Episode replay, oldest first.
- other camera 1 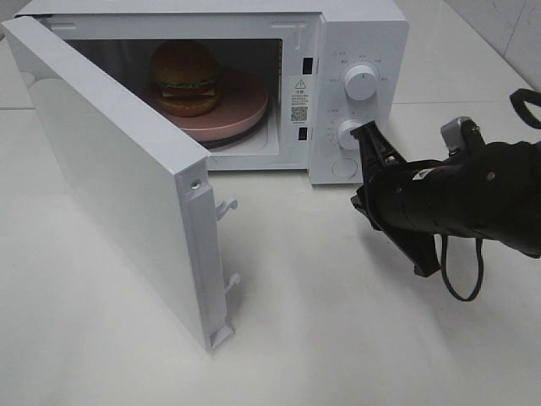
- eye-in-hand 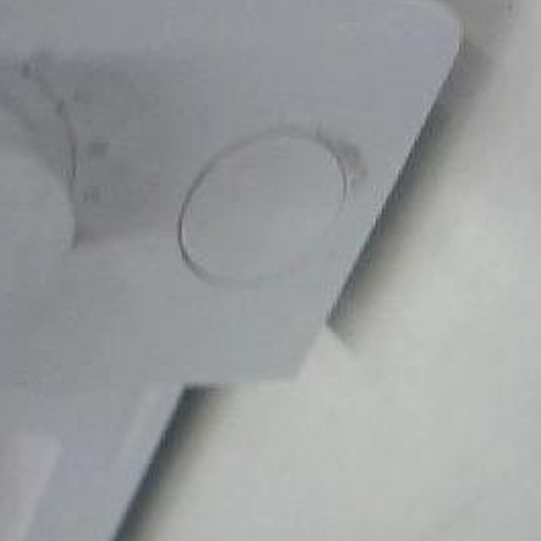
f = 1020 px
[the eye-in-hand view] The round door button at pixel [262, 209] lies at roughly 19.2 cm from the camera.
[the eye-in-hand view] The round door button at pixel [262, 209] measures 3.4 cm across.
